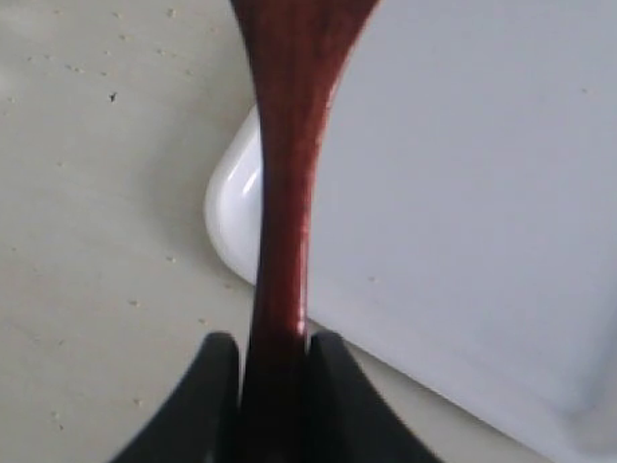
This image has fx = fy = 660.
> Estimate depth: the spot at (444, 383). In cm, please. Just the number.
26.4
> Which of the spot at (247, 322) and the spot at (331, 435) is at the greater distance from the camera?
spot at (247, 322)
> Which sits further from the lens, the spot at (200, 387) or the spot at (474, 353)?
spot at (474, 353)
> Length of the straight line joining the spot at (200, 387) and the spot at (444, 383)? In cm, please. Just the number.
18.5
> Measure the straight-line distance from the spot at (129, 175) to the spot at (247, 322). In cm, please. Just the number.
7.7
